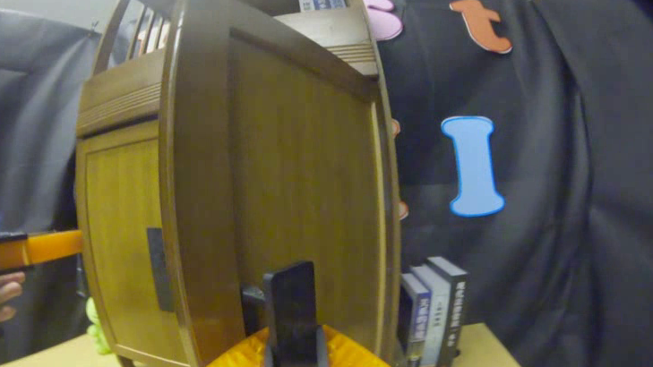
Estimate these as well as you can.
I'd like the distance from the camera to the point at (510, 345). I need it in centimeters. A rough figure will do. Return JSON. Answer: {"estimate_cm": 63}
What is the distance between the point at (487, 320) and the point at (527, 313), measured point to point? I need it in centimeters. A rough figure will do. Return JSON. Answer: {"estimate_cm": 14}
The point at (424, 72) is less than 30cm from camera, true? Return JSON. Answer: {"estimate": false}
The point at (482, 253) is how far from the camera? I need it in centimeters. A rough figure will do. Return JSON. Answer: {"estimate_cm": 68}
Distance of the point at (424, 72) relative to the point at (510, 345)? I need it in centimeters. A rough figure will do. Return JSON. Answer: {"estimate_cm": 98}
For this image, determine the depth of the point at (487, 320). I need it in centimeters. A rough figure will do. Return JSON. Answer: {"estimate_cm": 66}
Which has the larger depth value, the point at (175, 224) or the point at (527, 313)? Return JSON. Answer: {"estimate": "point at (527, 313)"}
